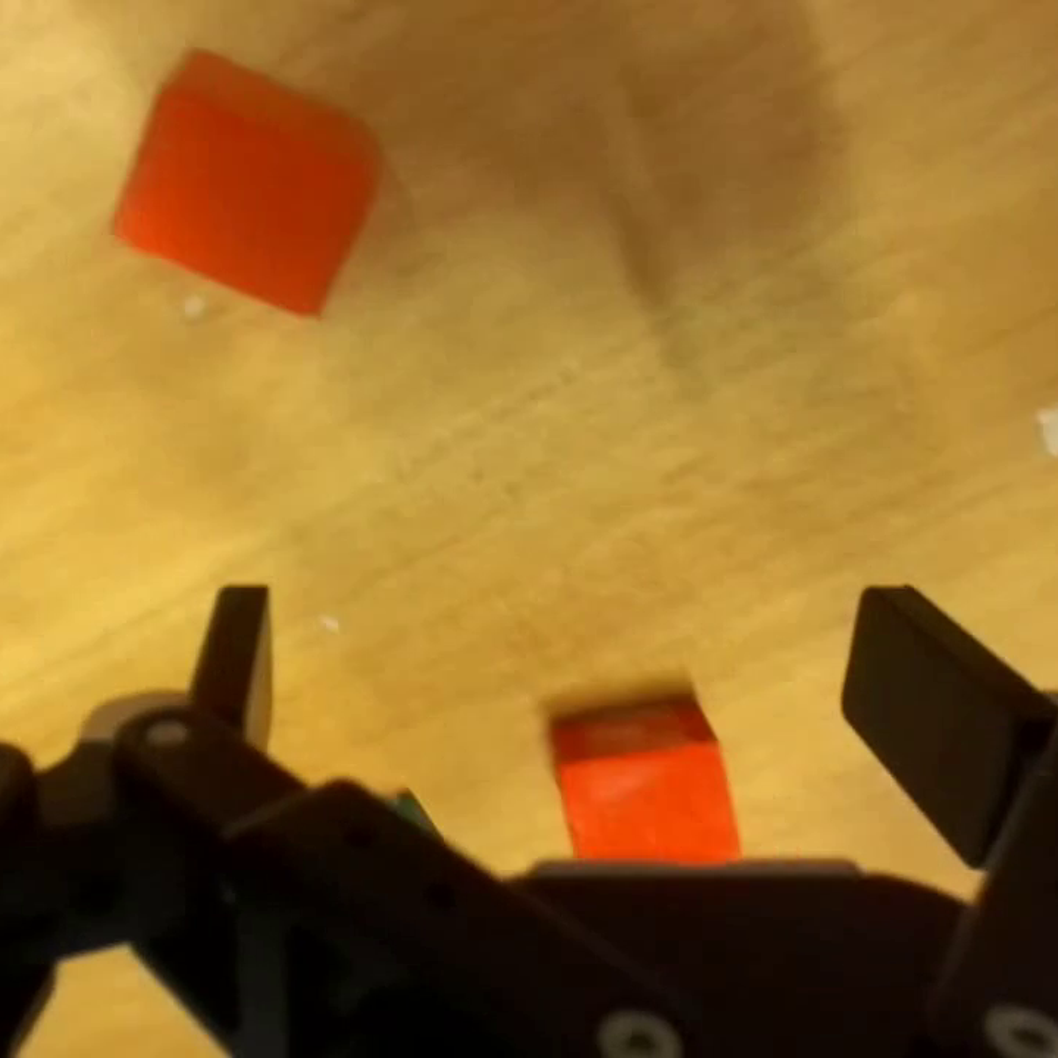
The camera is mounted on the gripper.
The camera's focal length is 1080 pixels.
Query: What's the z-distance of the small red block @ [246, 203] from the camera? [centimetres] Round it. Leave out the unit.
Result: 17
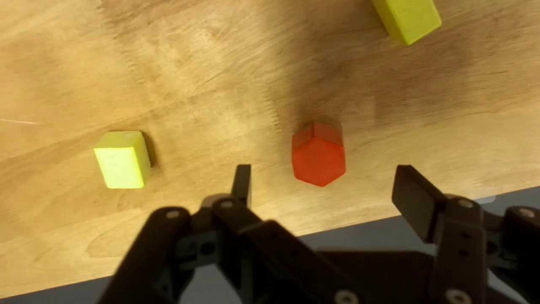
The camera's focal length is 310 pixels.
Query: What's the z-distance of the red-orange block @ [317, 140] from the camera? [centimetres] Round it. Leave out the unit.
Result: 20
